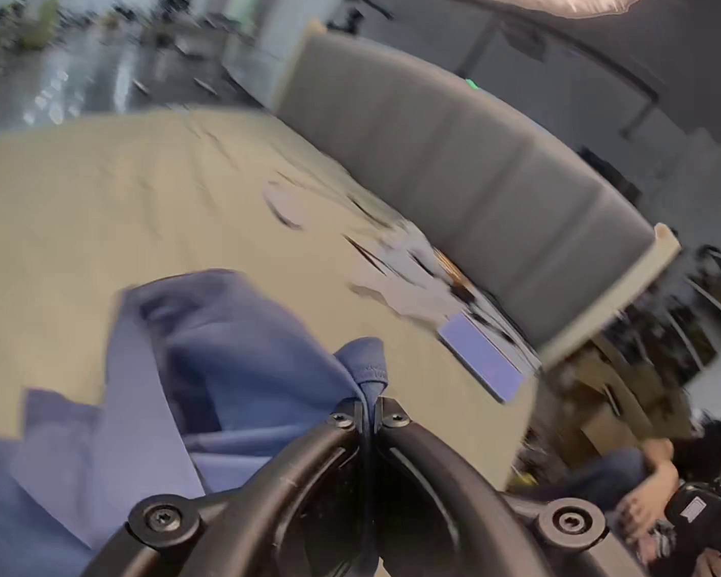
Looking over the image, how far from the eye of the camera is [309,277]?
16.48 inches

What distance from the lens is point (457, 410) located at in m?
0.37

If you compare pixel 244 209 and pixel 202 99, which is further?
pixel 202 99

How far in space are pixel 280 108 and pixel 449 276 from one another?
0.71 meters

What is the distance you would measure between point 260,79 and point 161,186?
2.73 m

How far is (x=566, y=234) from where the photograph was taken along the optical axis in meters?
0.44

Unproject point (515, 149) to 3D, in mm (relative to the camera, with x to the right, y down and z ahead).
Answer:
(289, -257, 450)

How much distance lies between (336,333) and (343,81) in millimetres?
629

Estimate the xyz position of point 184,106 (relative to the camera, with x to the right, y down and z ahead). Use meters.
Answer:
(-0.544, -0.546, 0.664)

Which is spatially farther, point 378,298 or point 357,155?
point 357,155

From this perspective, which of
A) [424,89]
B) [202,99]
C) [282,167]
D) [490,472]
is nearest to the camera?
[490,472]

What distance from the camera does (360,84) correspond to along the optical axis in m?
0.59

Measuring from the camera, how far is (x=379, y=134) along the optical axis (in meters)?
0.60

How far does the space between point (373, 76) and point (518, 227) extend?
47.9 cm

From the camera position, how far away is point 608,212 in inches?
14.95

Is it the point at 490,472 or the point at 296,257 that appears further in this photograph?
the point at 296,257

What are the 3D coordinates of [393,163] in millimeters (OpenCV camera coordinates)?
(72, -280, 608)

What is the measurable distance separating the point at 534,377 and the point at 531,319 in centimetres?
12.0

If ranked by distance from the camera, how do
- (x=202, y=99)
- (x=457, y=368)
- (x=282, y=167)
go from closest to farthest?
(x=457, y=368)
(x=282, y=167)
(x=202, y=99)

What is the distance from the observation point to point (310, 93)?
67.9 centimetres

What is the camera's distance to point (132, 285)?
26.8 centimetres

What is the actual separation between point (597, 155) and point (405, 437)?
4.80 meters

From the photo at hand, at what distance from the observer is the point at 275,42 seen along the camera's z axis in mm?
2009
